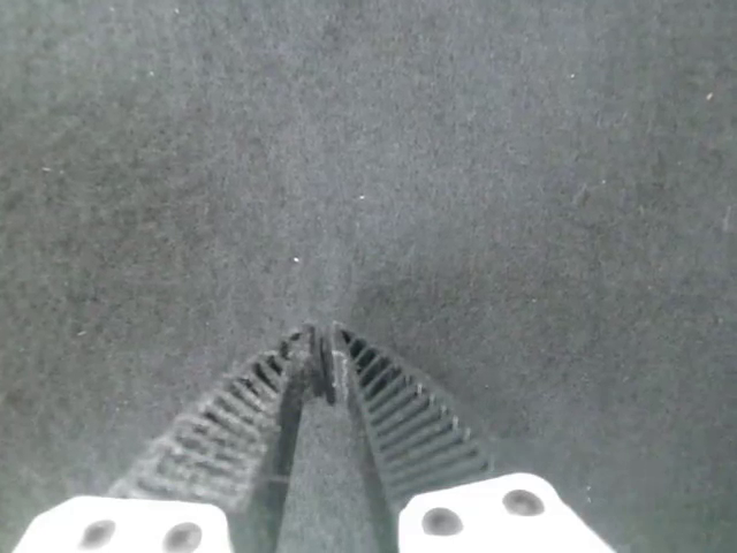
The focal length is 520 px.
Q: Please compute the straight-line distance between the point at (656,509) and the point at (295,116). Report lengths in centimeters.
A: ~15.0 cm
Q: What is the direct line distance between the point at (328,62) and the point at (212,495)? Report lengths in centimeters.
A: ~11.1 cm
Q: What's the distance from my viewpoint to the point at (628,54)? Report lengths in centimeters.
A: ~14.2 cm
